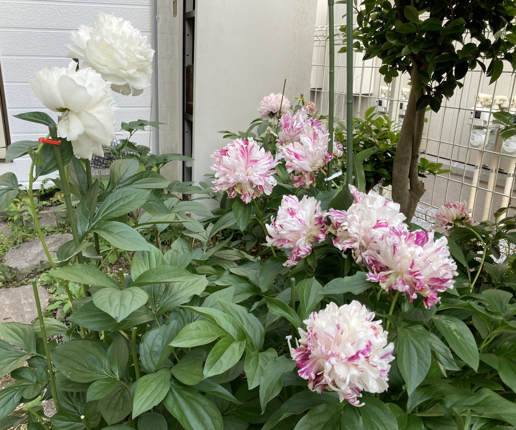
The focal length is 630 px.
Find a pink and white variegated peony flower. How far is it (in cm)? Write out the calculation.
Pixel: (344, 351)
Edges: (308, 318), (386, 390)
Apparent span = sqrt((386 - 308)**2 + (390 - 318)**2) = 106 px
Physical span ~ 15.5 cm
Distance = focal length * physical span / apparent span = 630 * 15.5 / 106 = 92.1 cm
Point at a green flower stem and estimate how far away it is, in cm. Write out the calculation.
Pixel: (67, 201)
Edges: (51, 125), (87, 295)
Apparent span = sqrt((87 - 51)**2 + (295 - 125)**2) = 174 px
Physical span ~ 29.7 cm
Distance = focal length * physical span / apparent span = 630 * 29.7 / 174 = 107.5 cm
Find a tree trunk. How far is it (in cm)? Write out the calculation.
Pixel: (409, 154)
Edges: (407, 219), (415, 66)
Apparent span = sqrt((415 - 407)**2 + (219 - 66)**2) = 153 px
Physical span ~ 44.1 cm
Distance = focal length * physical span / apparent span = 630 * 44.1 / 153 = 181.6 cm
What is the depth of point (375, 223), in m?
1.025
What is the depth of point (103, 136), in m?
1.029
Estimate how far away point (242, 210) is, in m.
1.288
